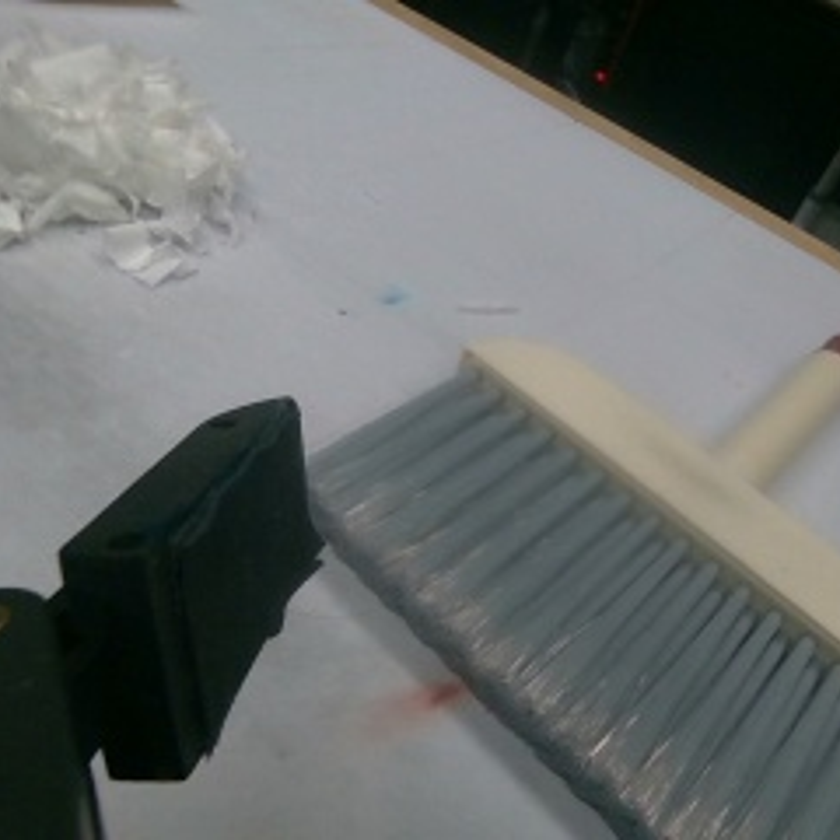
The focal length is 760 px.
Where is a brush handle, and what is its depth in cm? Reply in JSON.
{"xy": [799, 407], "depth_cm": 28.7}
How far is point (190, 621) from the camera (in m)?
0.067
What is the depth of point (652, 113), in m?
1.855
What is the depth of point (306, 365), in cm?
22.8
